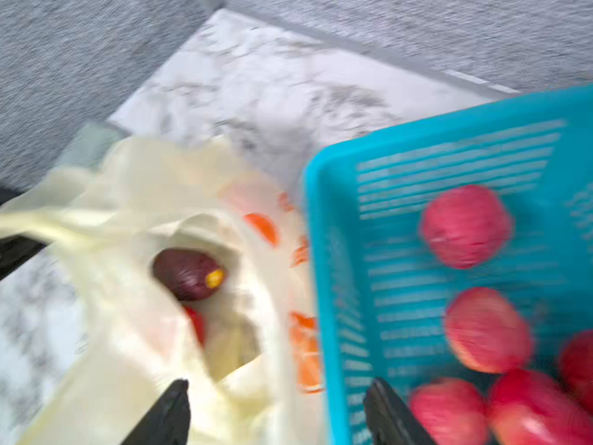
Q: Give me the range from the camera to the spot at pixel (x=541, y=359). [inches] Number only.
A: 10.1
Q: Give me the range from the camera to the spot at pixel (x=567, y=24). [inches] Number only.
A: 12.0
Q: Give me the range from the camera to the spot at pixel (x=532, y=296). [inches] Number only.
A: 11.0
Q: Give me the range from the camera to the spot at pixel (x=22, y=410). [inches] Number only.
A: 13.4
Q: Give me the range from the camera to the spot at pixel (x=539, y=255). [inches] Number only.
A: 11.4
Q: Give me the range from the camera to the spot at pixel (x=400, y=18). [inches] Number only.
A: 16.1
